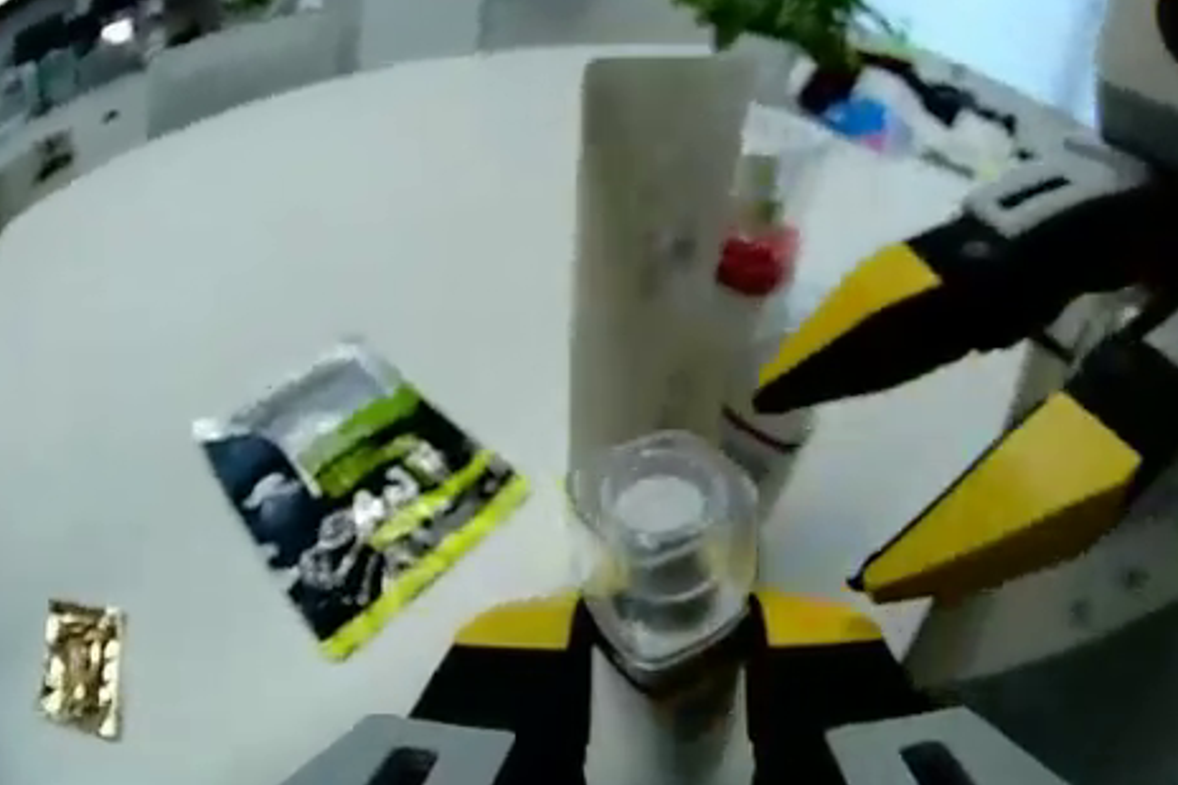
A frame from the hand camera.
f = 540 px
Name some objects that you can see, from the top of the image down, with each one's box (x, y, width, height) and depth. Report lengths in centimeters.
- bottle with red cap: [716, 203, 99, 315]; 15.5 cm
- black and green snack bag: [195, 343, 331, 318]; 21.2 cm

